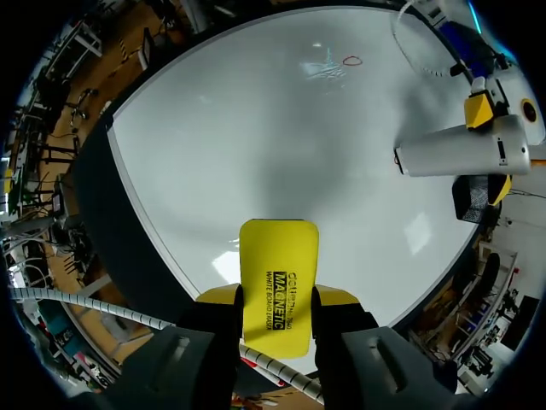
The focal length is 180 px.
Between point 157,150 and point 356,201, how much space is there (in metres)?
0.26

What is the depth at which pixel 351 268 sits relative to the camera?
0.21m

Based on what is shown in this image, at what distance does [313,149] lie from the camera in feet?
0.65

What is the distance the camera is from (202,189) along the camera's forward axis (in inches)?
7.75

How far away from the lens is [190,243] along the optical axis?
20.3 centimetres

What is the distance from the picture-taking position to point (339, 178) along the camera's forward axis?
0.20m

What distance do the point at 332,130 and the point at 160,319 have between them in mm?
387

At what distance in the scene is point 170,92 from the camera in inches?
7.08

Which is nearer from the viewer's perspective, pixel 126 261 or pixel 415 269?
pixel 126 261

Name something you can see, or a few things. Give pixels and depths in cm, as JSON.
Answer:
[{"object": "eraser", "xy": [279, 257], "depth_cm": 10.9}]

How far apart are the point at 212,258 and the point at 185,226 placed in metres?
0.05

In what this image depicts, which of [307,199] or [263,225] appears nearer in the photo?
[263,225]

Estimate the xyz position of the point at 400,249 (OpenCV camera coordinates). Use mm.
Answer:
(182, 60, 217)

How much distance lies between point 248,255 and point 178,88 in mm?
240

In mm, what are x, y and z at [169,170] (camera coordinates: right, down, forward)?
(-135, -48, 192)

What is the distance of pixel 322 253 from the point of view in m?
0.21

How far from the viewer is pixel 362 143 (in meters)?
0.20

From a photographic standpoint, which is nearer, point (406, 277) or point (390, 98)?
point (390, 98)
